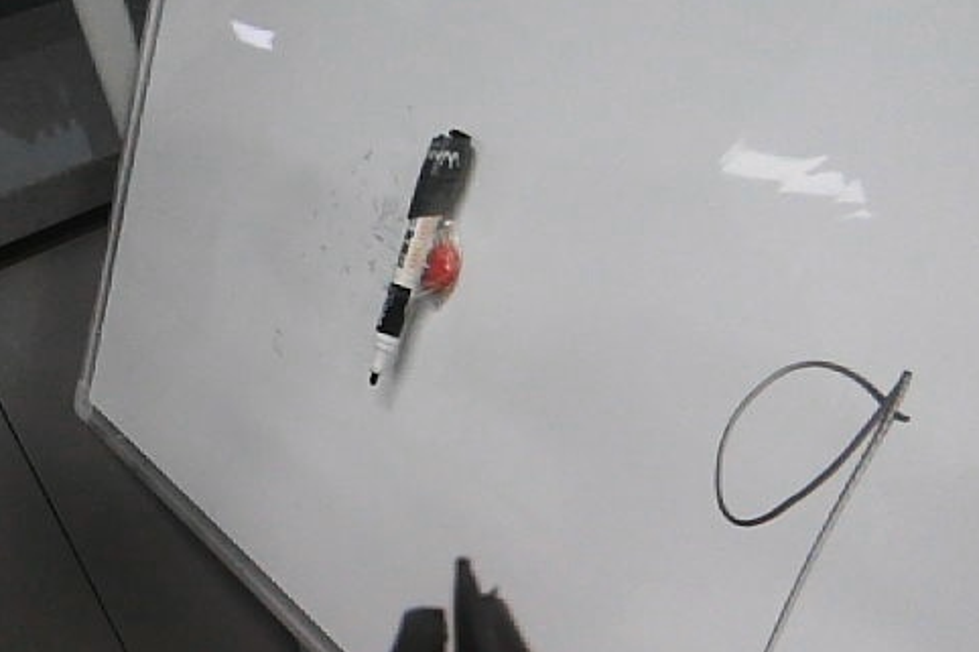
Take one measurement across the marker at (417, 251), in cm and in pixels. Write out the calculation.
Real span ≈ 14.7 cm
Edges: (373, 385), (458, 131)
Span in pixels = √((458 − 373)² + (385 − 131)²) = 268 px
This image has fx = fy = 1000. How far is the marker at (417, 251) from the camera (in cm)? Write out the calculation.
Distance from the camera = focal length × real span / span in pixels = 1000 × 14.7 / 268 = 54.9 cm
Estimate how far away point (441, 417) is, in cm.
54.7
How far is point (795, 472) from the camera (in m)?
0.40
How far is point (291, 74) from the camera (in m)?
0.63
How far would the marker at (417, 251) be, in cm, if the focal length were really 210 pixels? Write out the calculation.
Distance from the camera = focal length × real span / span in pixels = 210 × 14.7 / 268 = 11.5 cm
